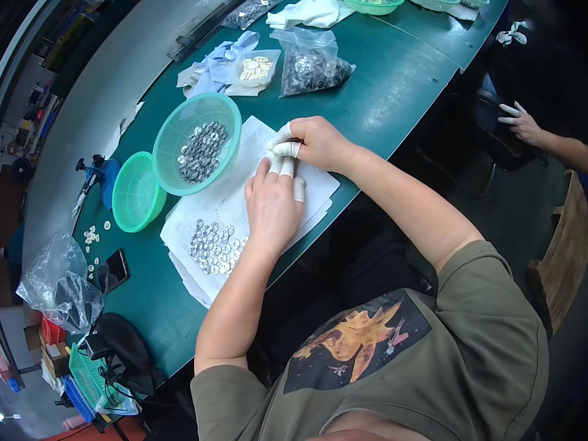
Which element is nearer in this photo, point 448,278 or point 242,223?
point 448,278

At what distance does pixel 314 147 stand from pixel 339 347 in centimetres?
27.2

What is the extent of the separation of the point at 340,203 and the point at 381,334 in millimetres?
195

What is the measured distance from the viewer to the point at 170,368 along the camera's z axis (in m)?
0.385

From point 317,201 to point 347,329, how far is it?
198mm

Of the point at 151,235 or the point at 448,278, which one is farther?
the point at 151,235

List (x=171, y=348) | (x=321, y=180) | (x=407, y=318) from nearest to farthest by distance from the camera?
1. (x=407, y=318)
2. (x=321, y=180)
3. (x=171, y=348)

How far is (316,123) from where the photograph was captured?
0.275 meters

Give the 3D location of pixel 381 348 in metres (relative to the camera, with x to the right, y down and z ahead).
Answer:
(0.109, 0.153, 0.229)

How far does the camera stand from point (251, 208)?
1.021 ft

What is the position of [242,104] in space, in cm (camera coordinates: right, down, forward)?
(-9.5, -22.2, 38.6)

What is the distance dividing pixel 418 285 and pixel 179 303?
548 millimetres

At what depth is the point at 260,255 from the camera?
289 mm

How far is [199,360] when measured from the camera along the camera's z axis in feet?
0.917

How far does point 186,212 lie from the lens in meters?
0.391

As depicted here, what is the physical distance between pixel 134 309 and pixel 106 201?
0.295 m

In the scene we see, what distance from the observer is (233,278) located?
299 mm

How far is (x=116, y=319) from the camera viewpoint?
1.379 ft

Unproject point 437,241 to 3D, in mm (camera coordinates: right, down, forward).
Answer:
(197, 27, 264)

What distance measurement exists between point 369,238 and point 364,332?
265mm

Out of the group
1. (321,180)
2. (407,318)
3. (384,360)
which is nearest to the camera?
(384,360)

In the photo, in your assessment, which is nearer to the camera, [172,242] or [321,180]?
[321,180]

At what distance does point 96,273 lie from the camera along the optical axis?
456 mm
